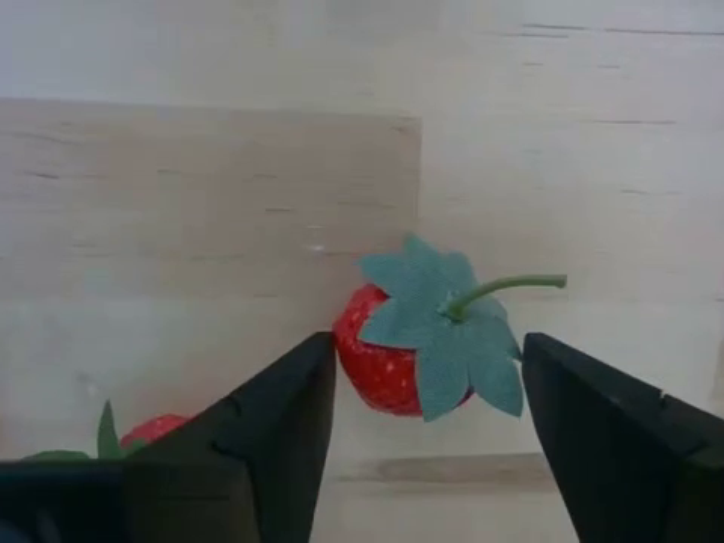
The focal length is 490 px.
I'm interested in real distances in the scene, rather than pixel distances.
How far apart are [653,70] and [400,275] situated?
0.080 meters

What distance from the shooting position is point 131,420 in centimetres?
12.6

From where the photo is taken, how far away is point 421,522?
0.137 meters

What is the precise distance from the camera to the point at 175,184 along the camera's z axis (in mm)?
115

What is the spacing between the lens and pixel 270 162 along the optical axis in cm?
11.5

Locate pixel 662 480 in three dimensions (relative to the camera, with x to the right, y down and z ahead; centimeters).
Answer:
(3.8, 2.7, 6.0)

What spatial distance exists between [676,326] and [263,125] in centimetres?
12.0

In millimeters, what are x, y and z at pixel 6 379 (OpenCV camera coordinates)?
(-85, 26, 123)

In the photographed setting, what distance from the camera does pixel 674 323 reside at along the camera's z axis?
12.8 centimetres

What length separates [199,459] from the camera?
0.057m

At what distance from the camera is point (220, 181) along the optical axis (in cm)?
11.5

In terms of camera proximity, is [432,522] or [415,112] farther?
[432,522]

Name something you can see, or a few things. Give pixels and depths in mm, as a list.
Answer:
- small strawberry (414, 355): 95 mm
- green leaf cap (496, 370): 98 mm

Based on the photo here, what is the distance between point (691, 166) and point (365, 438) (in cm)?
11.0

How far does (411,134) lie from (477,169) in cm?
1.8

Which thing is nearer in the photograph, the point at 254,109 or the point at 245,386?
the point at 245,386

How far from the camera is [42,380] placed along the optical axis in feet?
0.405

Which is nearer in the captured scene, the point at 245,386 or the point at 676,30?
the point at 245,386
